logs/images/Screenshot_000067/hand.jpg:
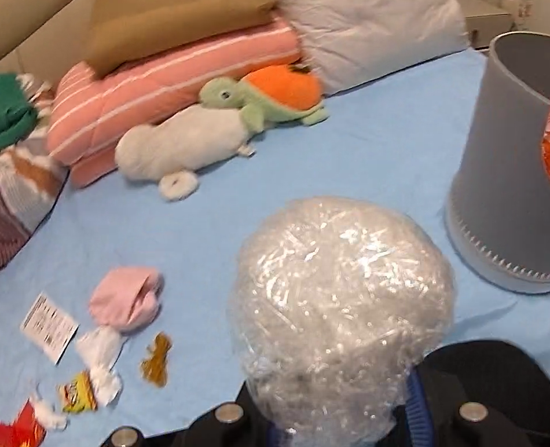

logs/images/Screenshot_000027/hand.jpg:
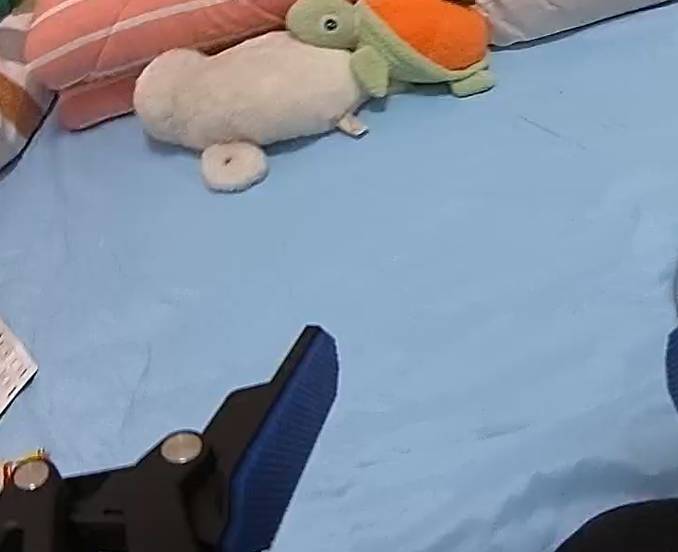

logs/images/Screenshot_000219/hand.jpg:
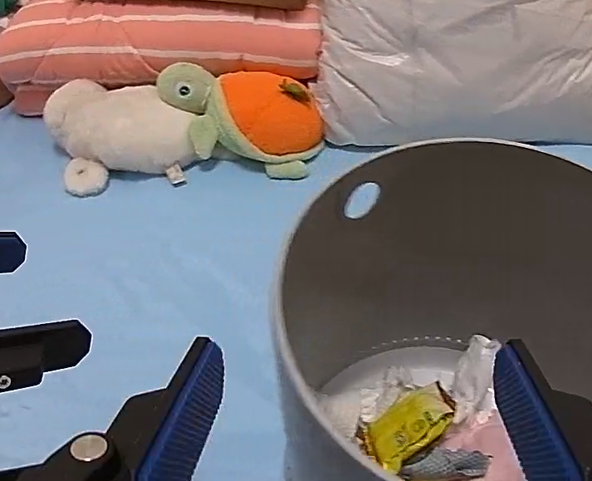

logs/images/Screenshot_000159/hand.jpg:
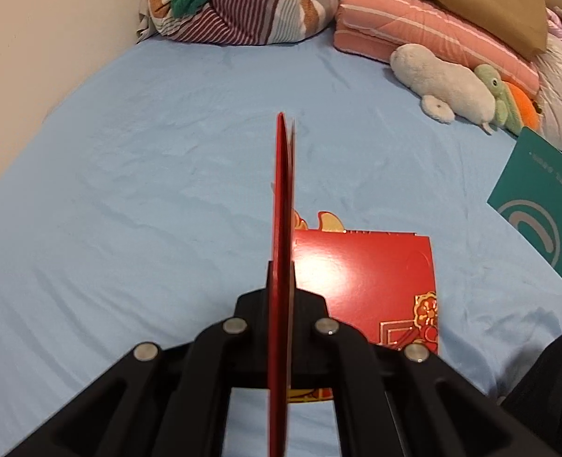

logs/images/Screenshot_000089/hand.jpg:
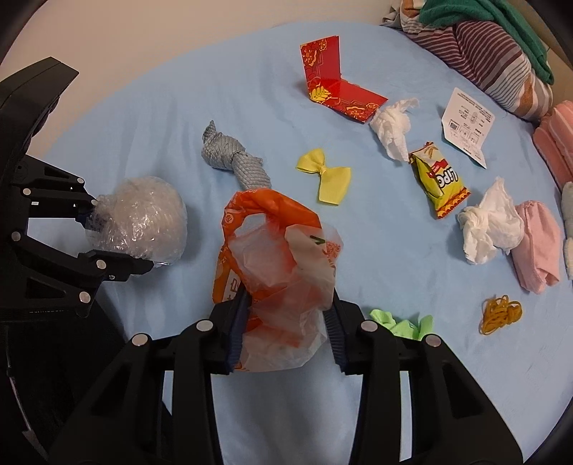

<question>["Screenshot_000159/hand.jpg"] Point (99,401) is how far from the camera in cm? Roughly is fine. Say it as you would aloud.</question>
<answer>Five centimetres</answer>
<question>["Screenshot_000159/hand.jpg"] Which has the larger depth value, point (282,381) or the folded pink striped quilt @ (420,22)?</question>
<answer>The folded pink striped quilt @ (420,22)</answer>
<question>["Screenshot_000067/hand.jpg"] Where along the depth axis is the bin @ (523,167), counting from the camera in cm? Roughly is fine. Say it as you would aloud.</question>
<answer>Twenty-eight centimetres</answer>
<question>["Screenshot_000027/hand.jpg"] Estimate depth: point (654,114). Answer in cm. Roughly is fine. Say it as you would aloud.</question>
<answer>Fifty-seven centimetres</answer>
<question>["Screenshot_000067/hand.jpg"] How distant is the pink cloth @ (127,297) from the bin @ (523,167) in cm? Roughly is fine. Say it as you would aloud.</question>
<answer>Fifty-three centimetres</answer>
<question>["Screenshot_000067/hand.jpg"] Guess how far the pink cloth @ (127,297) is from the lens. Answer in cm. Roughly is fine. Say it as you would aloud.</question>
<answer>Forty-eight centimetres</answer>
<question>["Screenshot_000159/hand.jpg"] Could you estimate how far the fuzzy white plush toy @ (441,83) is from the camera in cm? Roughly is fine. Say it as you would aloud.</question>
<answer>Forty-nine centimetres</answer>
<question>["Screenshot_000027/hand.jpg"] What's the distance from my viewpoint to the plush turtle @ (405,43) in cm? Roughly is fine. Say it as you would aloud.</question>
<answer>Sixty centimetres</answer>
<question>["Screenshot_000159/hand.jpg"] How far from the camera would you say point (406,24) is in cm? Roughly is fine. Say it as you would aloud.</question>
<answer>Fifty centimetres</answer>
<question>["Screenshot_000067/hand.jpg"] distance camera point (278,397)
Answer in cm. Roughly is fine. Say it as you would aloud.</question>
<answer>Eight centimetres</answer>
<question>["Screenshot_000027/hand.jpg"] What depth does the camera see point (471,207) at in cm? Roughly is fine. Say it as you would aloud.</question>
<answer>Fifty-five centimetres</answer>
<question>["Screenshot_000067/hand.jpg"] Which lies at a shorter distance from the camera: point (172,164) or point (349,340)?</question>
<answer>Point (349,340)</answer>
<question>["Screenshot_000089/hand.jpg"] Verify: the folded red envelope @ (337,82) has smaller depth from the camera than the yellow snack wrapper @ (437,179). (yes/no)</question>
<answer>No</answer>
